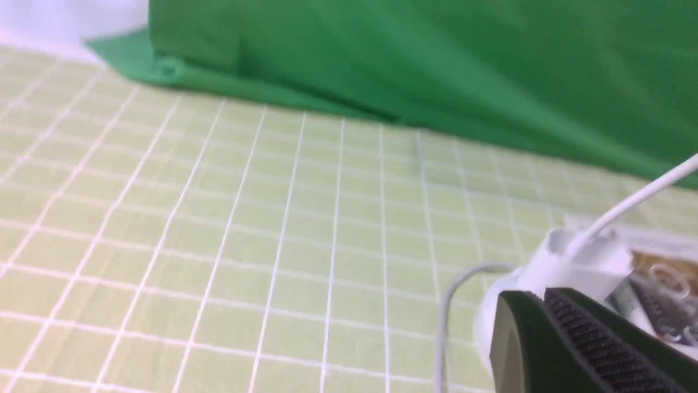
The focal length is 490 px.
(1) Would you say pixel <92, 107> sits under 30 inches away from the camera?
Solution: yes
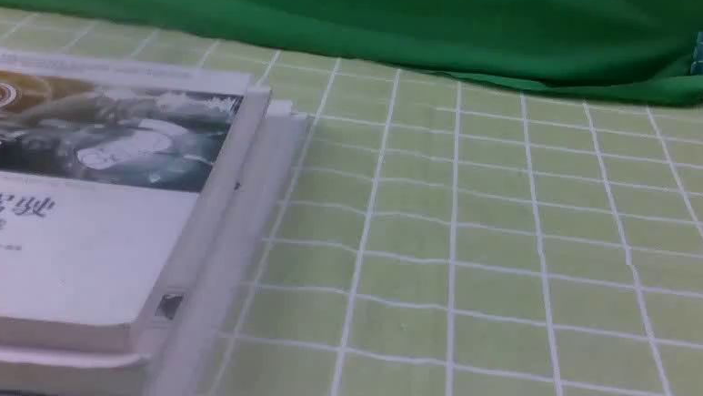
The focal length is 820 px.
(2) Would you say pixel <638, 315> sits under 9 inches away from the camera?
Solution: no
